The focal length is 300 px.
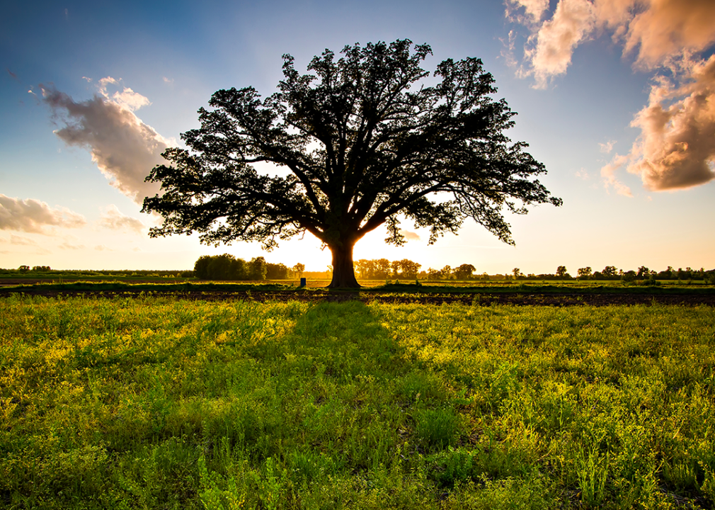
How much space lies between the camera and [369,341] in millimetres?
6273

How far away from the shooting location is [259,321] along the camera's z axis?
7.52 m

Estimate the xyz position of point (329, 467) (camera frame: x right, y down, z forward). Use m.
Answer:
(-0.23, 1.77, 2.54)

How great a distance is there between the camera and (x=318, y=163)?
81.2 feet

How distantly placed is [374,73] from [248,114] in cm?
999

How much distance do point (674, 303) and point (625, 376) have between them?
39.8ft

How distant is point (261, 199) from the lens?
23.7 m

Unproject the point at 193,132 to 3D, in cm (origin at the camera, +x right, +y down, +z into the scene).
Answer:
(-1228, -920, 2281)

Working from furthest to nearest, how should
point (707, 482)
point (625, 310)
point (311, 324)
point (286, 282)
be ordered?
1. point (286, 282)
2. point (625, 310)
3. point (311, 324)
4. point (707, 482)

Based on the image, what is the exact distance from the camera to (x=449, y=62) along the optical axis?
858 inches

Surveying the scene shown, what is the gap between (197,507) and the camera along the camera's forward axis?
6.93ft

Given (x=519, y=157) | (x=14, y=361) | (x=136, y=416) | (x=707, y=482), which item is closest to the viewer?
(x=707, y=482)

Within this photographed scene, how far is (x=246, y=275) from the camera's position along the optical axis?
4503cm

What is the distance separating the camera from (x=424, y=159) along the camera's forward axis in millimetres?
22375

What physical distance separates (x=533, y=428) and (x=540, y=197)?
72.6ft

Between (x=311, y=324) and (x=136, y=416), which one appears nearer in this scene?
(x=136, y=416)

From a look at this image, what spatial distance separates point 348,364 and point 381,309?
550 centimetres

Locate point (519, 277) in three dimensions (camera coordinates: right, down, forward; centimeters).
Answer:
(2142, 295, 4031)

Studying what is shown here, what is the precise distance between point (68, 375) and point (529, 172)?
81.1 ft

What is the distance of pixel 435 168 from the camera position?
73.0ft

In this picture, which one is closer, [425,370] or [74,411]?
[74,411]

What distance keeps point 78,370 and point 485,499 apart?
228 inches

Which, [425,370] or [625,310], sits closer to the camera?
[425,370]
